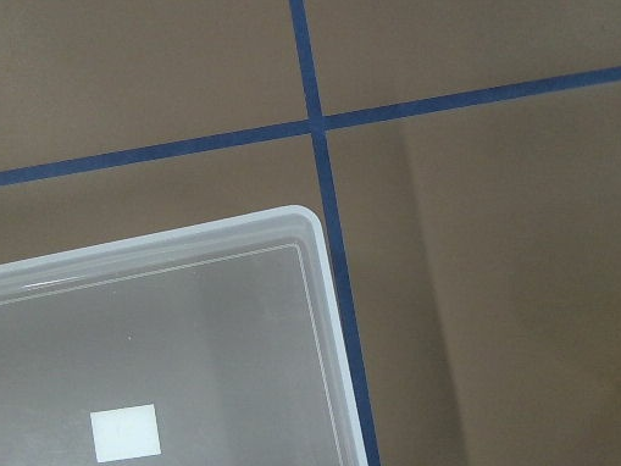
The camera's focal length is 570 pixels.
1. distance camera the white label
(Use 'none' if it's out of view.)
Roughly 386 millimeters from the viewpoint.
